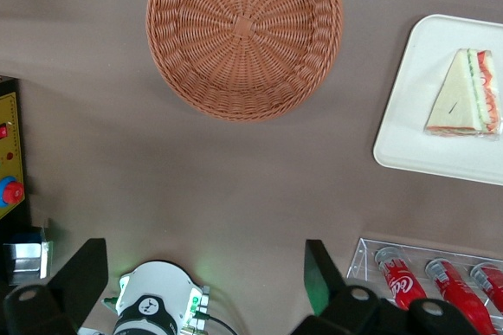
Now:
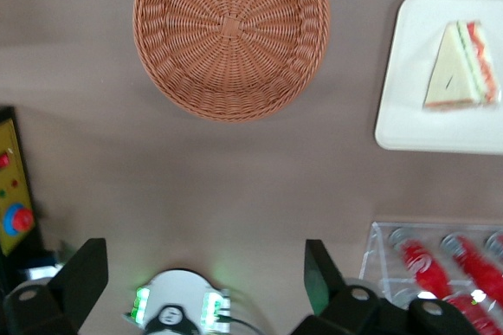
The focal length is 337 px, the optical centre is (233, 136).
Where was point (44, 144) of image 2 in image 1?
[44, 120]
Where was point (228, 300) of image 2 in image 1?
[206, 298]
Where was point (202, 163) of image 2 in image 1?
[198, 158]
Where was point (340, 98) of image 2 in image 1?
[343, 110]
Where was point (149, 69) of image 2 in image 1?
[157, 59]
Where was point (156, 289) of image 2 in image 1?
[137, 278]
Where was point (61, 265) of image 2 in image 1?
[46, 242]
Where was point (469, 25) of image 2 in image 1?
[479, 54]
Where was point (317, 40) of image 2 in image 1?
[327, 50]
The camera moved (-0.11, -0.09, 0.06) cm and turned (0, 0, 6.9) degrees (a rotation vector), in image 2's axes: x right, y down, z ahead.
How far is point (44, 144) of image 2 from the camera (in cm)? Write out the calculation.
In image 1: (44, 120)
Lens distortion: small
Corrected for the turn = (44, 120) rotated by (0, 0, -6.9) degrees = (43, 143)
Parallax in x = 43 − 44 = -1 px, too small to triangulate
Depth ≈ 64.1 cm
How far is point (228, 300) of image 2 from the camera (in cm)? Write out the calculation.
In image 1: (206, 298)
Lens distortion: small
Corrected for the turn = (206, 298) rotated by (0, 0, -6.9) degrees = (226, 300)
Parallax in x = 226 − 228 = -2 px, too small to triangulate
Depth ≈ 76.9 cm
